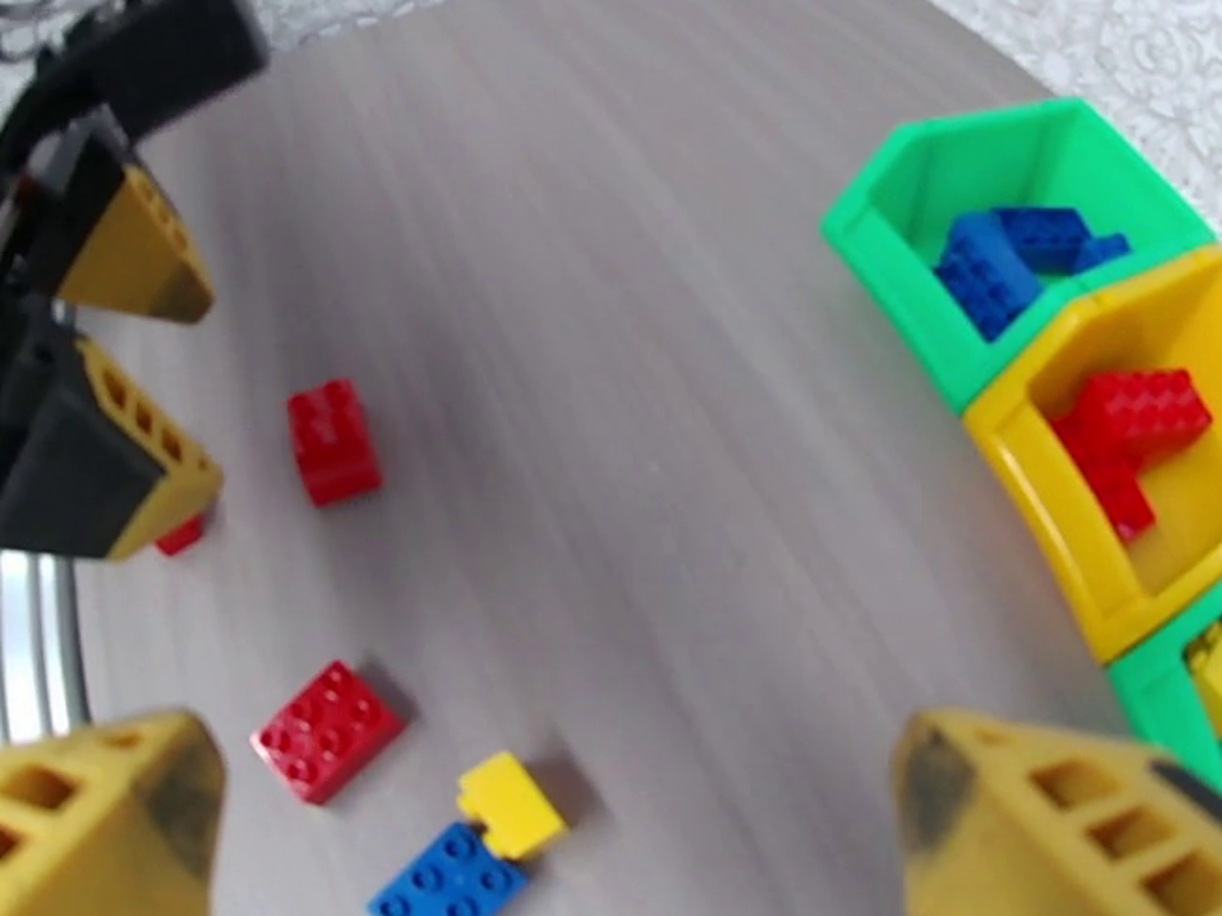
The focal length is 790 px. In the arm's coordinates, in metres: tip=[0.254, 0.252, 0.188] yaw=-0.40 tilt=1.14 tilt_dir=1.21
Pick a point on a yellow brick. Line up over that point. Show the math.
Yellow brick: at (502, 798)
Where the gripper would land: (616, 851)
Error right in the image ≈ -0.035 m
Error up in the image ≈ 0.016 m
Image right, in the arm's axes = (cos(yaw), sin(yaw)) = (cos(-0.40), sin(-0.40)) = (0.921, -0.389)
Image up, in the arm's axes = (-sin(yaw), cos(yaw)) = (0.389, 0.921)
Move = error right × image right + error up × image up = -0.035 × (0.921, -0.389) + 0.016 × (0.389, 0.921) = (-0.026, 0.028) m
Target = tip + move = (0.254, 0.252) + (-0.026, 0.028) = (0.228, 0.280) m
Distance to move = √((-0.026)² + 0.028²) = 0.038 m
Lined up before moving (within 0.02 m)? 0.038 ≥ 0.02, so no
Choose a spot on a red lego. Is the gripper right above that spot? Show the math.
Red lego: at (329, 732)
Where the gripper would land: (616, 851)
Error right in the image ≈ -0.097 m
Error up in the image ≈ 0.037 m
Image right, in the arm's axes = (cos(yaw), sin(yaw)) = (cos(-0.40), sin(-0.40)) = (0.921, -0.389)
Image up, in the arm's axes = (-sin(yaw), cos(yaw)) = (0.389, 0.921)
Move = error right × image right + error up × image up = -0.097 × (0.921, -0.389) + 0.037 × (0.389, 0.921) = (-0.075, 0.072) m
Target = tip + move = (0.254, 0.252) + (-0.075, 0.072) = (0.179, 0.324) m
Distance to move = √((-0.075)² + 0.072²) = 0.104 m
Lined up (within 0.02 m)? 0.104 ≥ 0.02, so no
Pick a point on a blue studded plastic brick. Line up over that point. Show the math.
Blue studded plastic brick: at (455, 886)
Where the gripper would land: (616, 851)
Error right in the image ≈ -0.052 m
Error up in the image ≈ -0.014 m
Image right, in the arm's axes = (cos(yaw), sin(yaw)) = (cos(-0.40), sin(-0.40)) = (0.921, -0.389)
Image up, in the arm's axes = (-sin(yaw), cos(yaw)) = (0.389, 0.921)
Move = error right × image right + error up × image up = -0.052 × (0.921, -0.389) + (-0.014) × (0.389, 0.921) = (-0.053, 0.007) m
Target = tip + move = (0.254, 0.252) + (-0.053, 0.007) = (0.201, 0.259) m
Distance to move = √((-0.053)² + 0.007²) = 0.053 m
Lined up before moving (within 0.02 m)? 0.053 ≥ 0.02, so no
